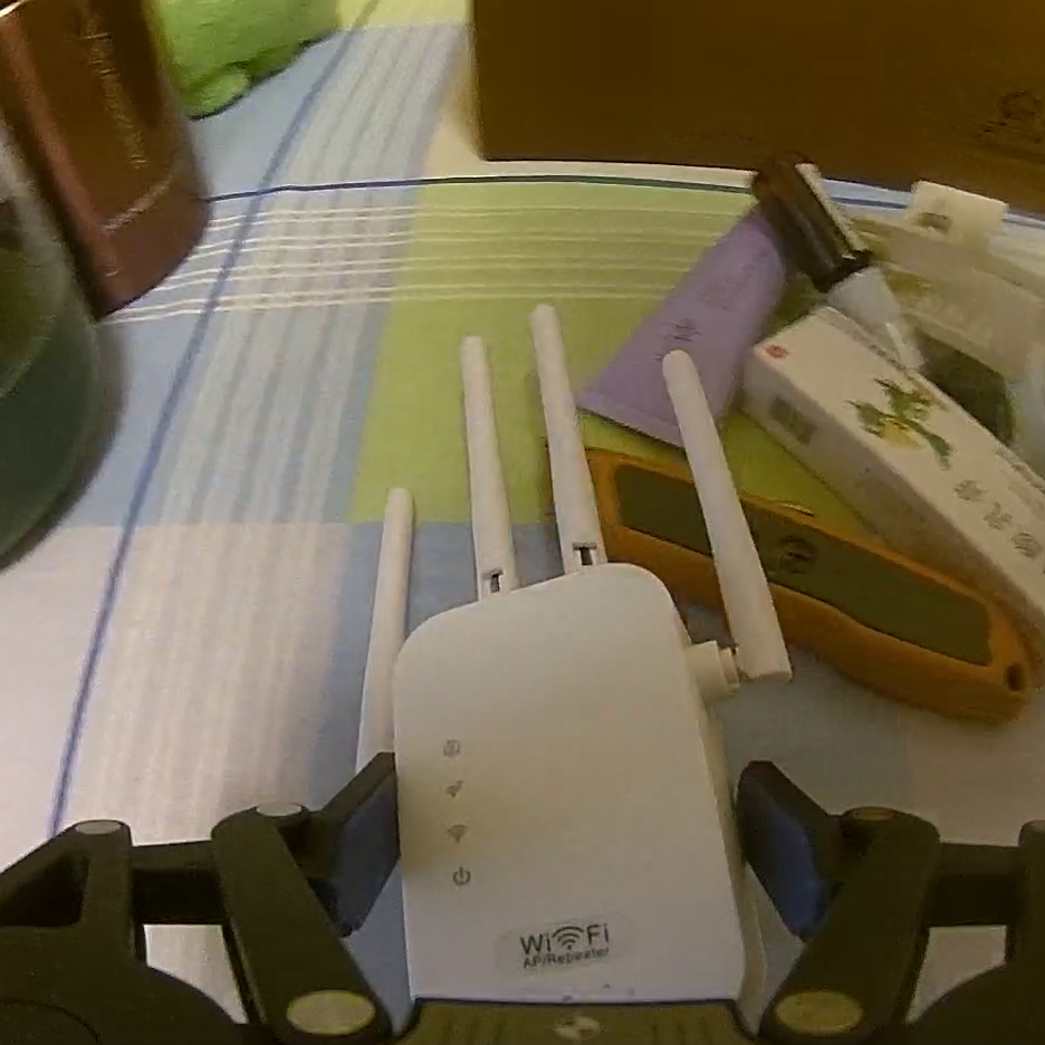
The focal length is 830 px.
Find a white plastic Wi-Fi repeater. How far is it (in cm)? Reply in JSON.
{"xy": [565, 812], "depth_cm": 12.6}
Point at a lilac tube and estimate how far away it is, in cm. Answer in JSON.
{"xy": [688, 320], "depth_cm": 25.4}
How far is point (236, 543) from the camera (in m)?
0.228
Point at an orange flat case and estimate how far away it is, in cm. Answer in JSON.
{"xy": [811, 577], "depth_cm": 20.1}
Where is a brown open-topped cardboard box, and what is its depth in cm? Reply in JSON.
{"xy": [822, 75], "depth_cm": 27.5}
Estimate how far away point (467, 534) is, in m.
0.231
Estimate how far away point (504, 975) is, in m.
0.115
